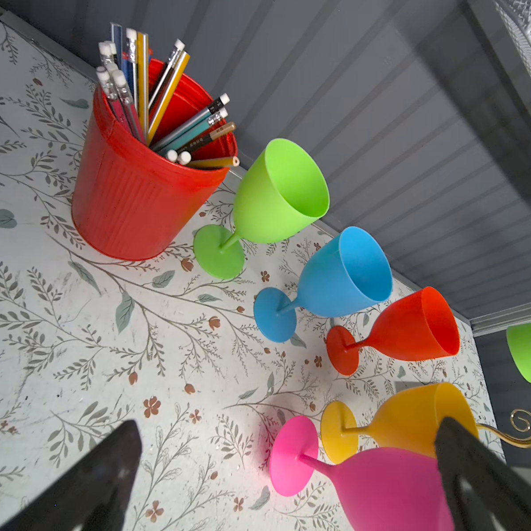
If the camera stays put, does the tabletop covering at [32, 340] need to go right or left to end up horizontally centred?
Answer: Right.
Left or right: which way does the yellow goblet at [403, 426] travel to reach the tabletop covering at [32, 340] in this shot?
Answer: Left.
Left or right: which lateral move takes the gripper away from the red pencil cup at [138, 198]?
Answer: Right.
To drag the tabletop covering at [32, 340] across to the red pencil cup at [138, 198], does it go up or down in the image?
Answer: Up.
Would the fingertips undershoot the tabletop covering at [32, 340] if the gripper advanced 30cm? (Y/N)
Answer: N.
In image coordinates, must the yellow goblet at [403, 426] move up or down to reach the red pencil cup at [138, 198]?
Answer: Up.
